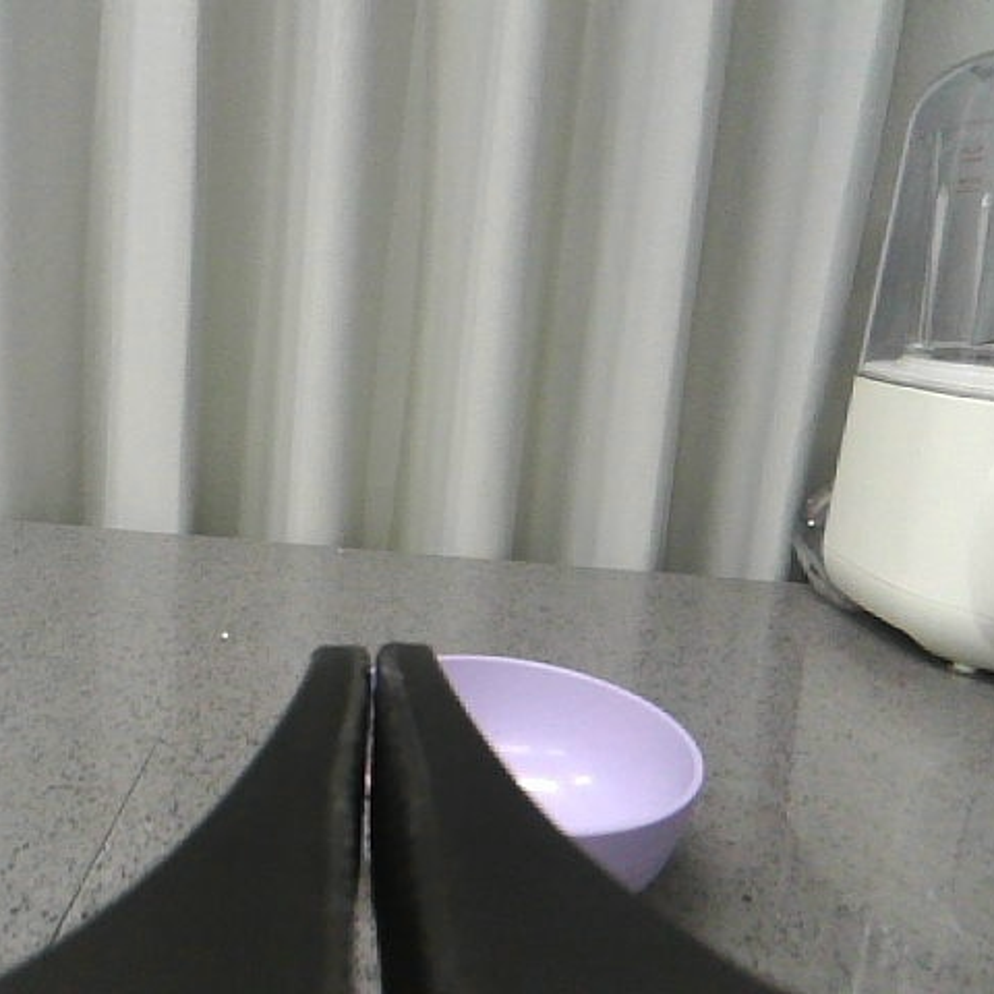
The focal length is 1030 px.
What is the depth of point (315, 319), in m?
0.77
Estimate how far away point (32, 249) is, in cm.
78.2
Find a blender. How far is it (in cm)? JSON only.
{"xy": [955, 500], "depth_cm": 60.0}
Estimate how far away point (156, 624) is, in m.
0.61
